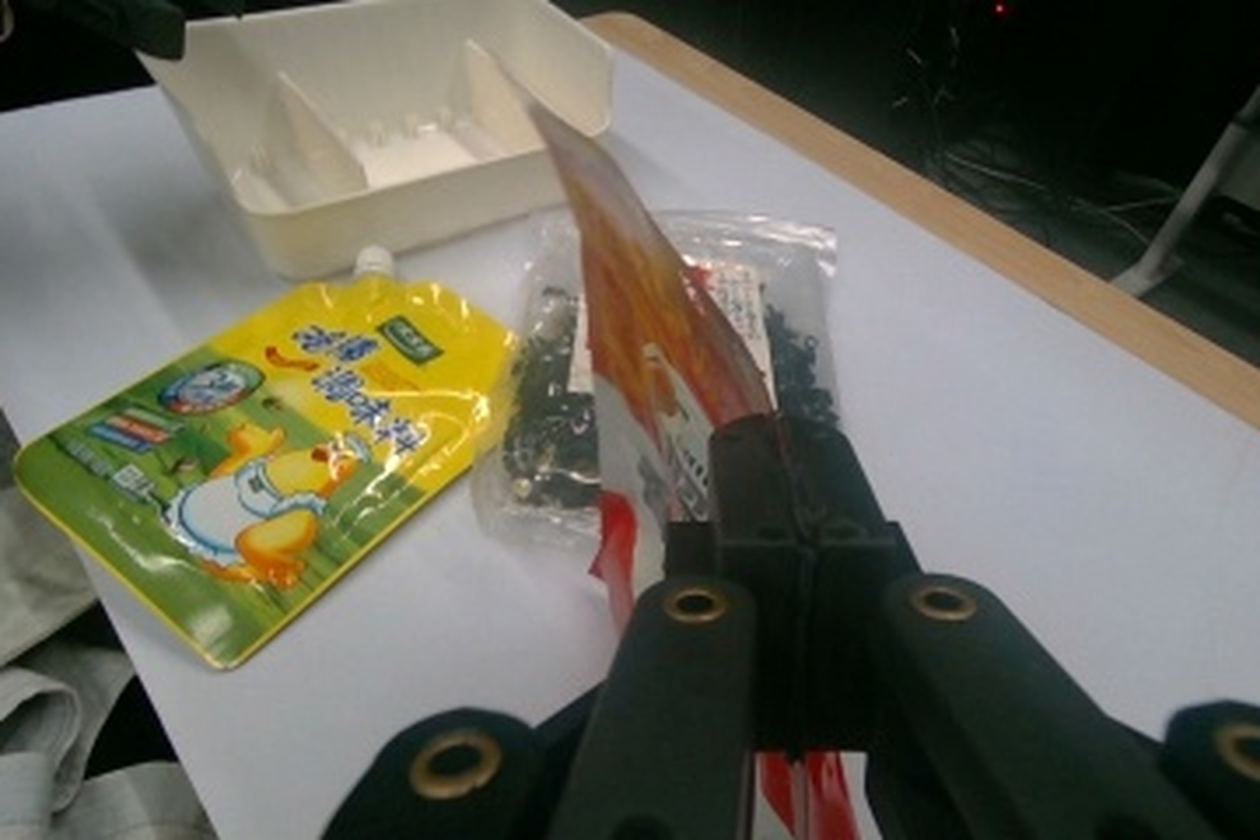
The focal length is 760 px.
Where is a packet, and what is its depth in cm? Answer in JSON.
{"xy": [239, 474], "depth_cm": 31.7}
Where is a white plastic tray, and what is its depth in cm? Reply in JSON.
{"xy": [348, 103], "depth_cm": 49.8}
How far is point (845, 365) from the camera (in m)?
0.436
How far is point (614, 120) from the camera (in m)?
0.591
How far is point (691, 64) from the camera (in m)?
0.722
